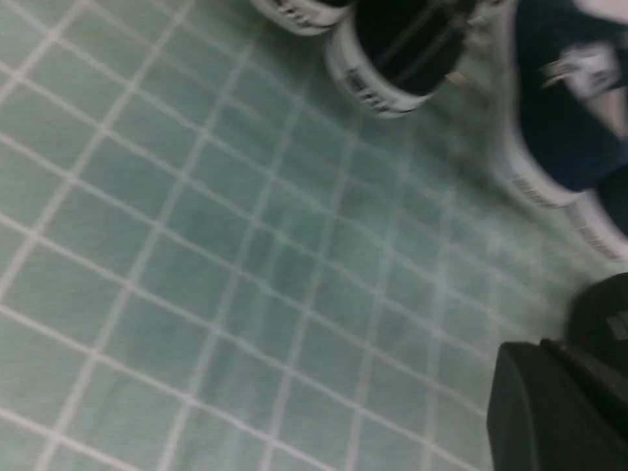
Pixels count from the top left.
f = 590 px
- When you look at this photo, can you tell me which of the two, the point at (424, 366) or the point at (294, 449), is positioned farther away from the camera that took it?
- The point at (424, 366)
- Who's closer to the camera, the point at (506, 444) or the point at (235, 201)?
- The point at (506, 444)
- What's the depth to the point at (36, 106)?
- Around 29.0 centimetres
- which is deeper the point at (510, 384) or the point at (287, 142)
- The point at (287, 142)
